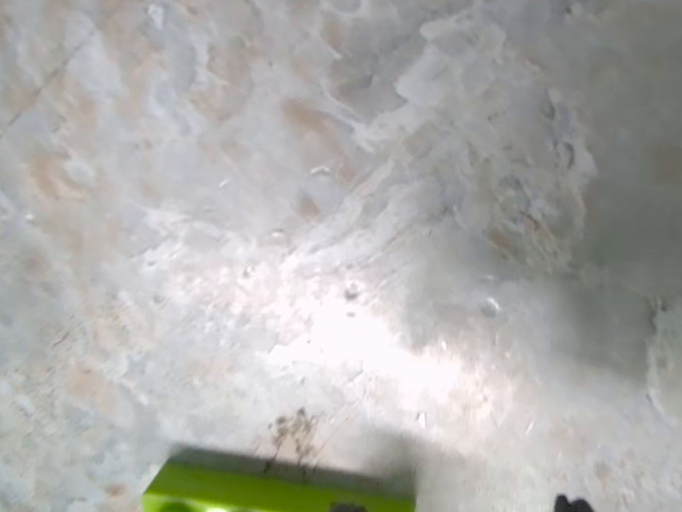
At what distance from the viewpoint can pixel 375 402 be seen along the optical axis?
126 millimetres

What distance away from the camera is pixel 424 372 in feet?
0.394

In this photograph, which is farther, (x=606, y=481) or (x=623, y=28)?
(x=606, y=481)

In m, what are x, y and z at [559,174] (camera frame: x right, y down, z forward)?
(0.042, -0.015, 0.097)

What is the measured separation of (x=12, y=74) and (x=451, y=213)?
88 mm

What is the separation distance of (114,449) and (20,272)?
46mm

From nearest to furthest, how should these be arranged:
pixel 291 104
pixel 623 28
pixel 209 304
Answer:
pixel 623 28
pixel 291 104
pixel 209 304

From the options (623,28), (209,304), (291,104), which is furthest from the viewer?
(209,304)

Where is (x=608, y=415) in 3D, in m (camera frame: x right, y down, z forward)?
(0.060, 0.033, 0.113)

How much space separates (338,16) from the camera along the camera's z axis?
0.317 feet

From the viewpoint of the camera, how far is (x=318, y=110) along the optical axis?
10.4 centimetres

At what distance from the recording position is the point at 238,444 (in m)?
0.140

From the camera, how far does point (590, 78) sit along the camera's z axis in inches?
3.51

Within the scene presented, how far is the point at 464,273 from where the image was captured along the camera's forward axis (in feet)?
0.358

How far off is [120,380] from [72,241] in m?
0.033

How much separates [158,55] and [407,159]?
0.163ft

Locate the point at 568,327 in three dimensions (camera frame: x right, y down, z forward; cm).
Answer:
(4.8, 1.4, 10.8)

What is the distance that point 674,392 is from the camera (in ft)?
0.351

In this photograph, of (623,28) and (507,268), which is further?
(507,268)

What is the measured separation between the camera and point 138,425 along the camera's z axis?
0.473ft

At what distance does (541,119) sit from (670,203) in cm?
2.9

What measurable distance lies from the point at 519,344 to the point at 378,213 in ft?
0.131
